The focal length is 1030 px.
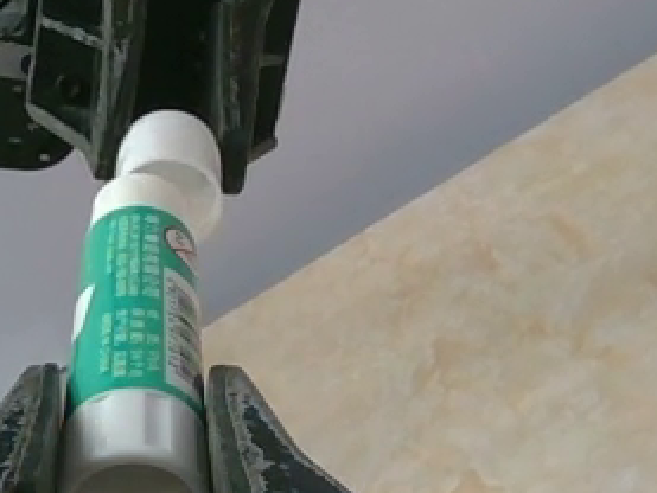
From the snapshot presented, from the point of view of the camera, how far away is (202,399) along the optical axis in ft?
0.438

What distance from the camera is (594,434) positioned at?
54.2cm

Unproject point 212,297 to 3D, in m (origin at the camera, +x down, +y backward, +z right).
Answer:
(0.045, -0.909, -0.106)

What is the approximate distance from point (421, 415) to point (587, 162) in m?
0.241

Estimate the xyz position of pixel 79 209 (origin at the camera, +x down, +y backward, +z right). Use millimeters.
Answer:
(-31, -852, -213)

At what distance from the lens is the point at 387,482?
590 millimetres

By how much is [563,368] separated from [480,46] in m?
0.356

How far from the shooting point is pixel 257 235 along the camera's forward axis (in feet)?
2.935

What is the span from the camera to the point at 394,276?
2.487 ft

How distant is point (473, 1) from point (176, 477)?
774mm

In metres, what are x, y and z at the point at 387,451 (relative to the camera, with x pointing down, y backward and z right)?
(0.120, -0.610, 0.032)

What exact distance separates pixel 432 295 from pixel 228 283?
0.248m

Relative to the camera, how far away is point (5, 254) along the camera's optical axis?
2.810 feet

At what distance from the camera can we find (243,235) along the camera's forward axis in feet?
2.926

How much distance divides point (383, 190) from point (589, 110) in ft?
0.601

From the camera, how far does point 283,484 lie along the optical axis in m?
0.098

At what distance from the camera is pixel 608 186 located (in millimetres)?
715
